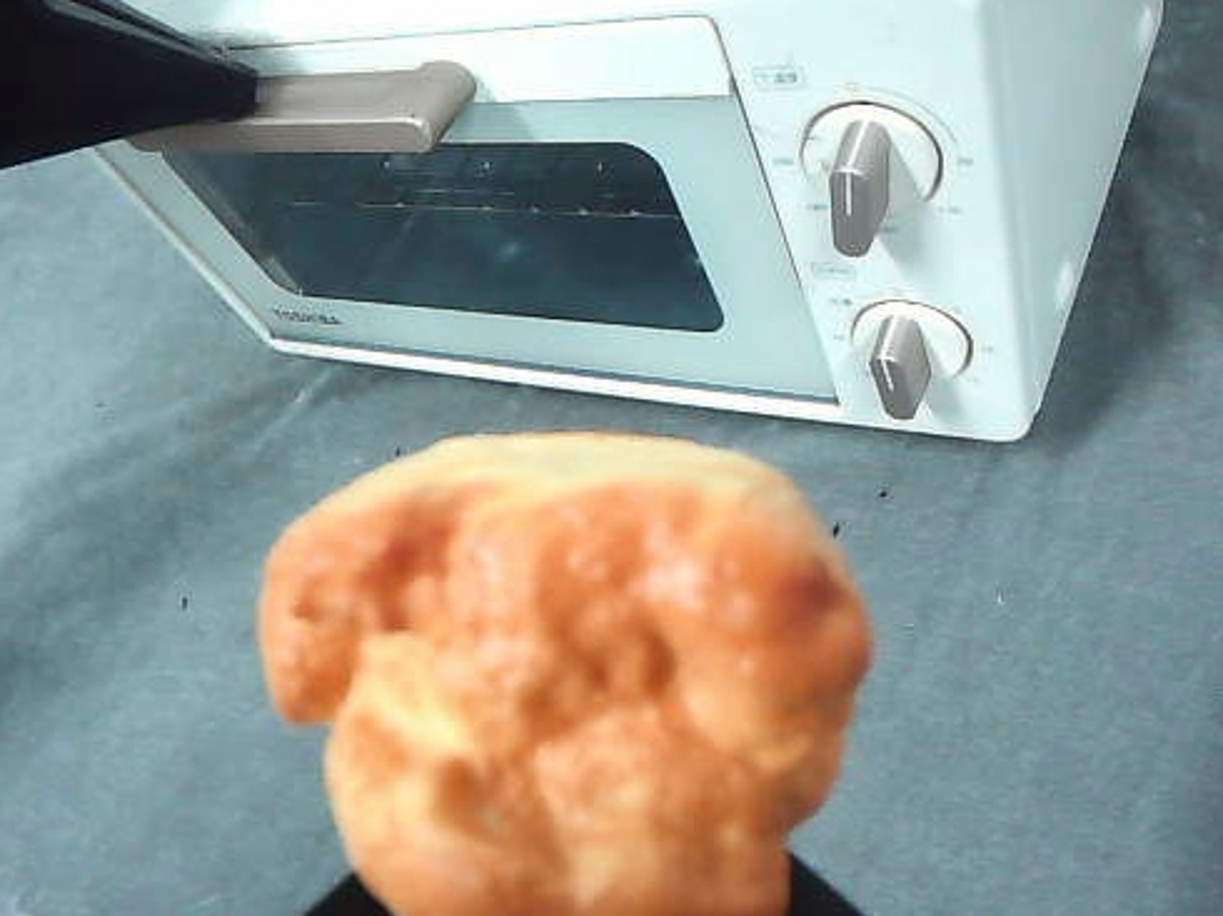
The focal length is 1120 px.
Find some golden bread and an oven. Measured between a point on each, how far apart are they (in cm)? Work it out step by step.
Golden bread: pixel (567, 715), depth ≈ 7.9 cm
Oven: pixel (580, 188), depth ≈ 36.0 cm
Offset across the image ≈ 12.9 cm
Depth offset = 36.0 - 7.9 = 28.1 cm
Distance = √(offset across the image² + depth offset²) = √(12.9² + 28.1²) = 30.9 cm
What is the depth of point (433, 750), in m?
0.078
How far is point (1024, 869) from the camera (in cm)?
33.6
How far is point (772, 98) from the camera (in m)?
0.287
